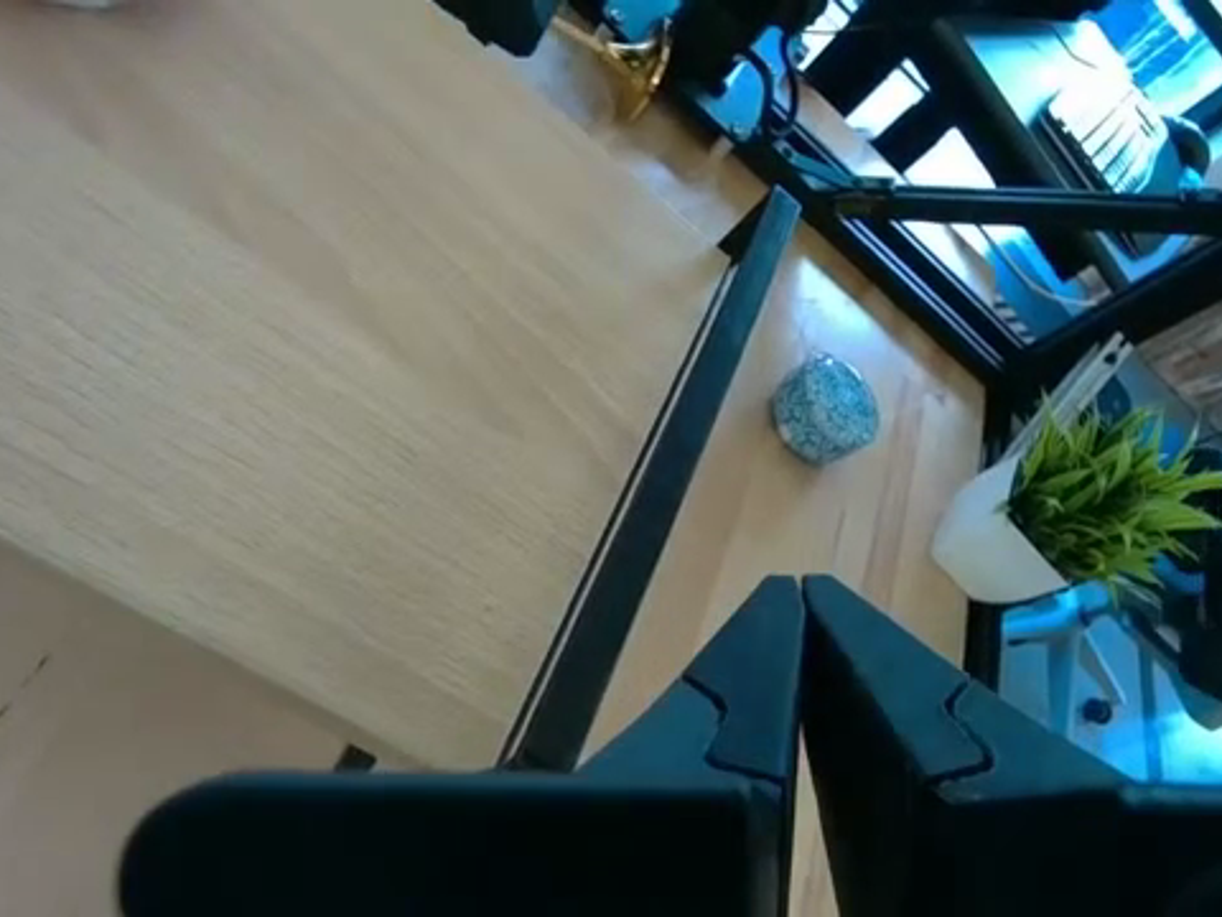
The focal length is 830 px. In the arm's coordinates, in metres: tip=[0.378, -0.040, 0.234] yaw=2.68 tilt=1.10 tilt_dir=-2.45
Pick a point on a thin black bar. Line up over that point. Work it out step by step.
Thin black bar: pixel (571, 678)
Where the gripper would land: (569, 720)
Error right in the image ≈ -0.001 m
Error up in the image ≈ 0.007 m
Image right, in the arm's axes = (cos(yaw), sin(yaw)) = (cos(2.68), sin(2.68)) = (-0.895, 0.445)
Image up, in the arm's axes = (-sin(yaw), cos(yaw)) = (-0.445, -0.895)
Move = error right × image right + error up × image up = -0.001 × (-0.895, 0.445) + 0.007 × (-0.445, -0.895) = (-0.002, -0.007) m
Target = tip + move = (0.378, -0.040) + (-0.002, -0.007) = (0.376, -0.047) m
Distance to move = √((-0.002)² + (-0.007)²) = 0.007 m
Lined up before moving (within 0.02 m)? 0.007 < 0.02, so yes
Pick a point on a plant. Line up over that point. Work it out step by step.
Plant: pixel (1103, 513)
Where the gripper would land: (569, 720)
Error right in the image ≈ 0.346 m
Error up in the image ≈ 0.194 m
Image right, in the arm's axes = (cos(yaw), sin(yaw)) = (cos(2.68), sin(2.68)) = (-0.895, 0.445)
Image up, in the arm's axes = (-sin(yaw), cos(yaw)) = (-0.445, -0.895)
Move = error right × image right + error up × image up = 0.346 × (-0.895, 0.445) + 0.194 × (-0.445, -0.895) = (-0.396, -0.020) m
Target = tip + move = (0.378, -0.040) + (-0.396, -0.020) = (-0.018, -0.060) m
Distance to move = √((-0.396)² + (-0.020)²) = 0.397 m
Lined up before moving (within 0.02 m)? 0.397 ≥ 0.02, so no
